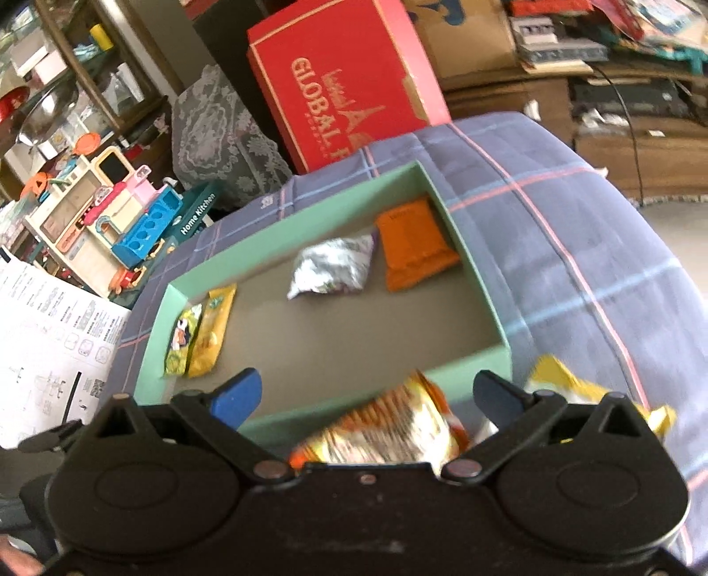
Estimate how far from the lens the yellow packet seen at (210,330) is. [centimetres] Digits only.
36.9
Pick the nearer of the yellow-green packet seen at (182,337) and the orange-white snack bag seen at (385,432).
orange-white snack bag
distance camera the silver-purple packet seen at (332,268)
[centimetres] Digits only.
32.3
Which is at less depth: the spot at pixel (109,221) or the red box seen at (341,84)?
red box seen at (341,84)
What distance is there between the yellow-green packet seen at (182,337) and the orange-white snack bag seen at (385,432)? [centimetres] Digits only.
32.0
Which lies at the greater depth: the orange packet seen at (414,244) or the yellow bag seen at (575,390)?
orange packet
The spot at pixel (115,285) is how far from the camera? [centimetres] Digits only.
80.5
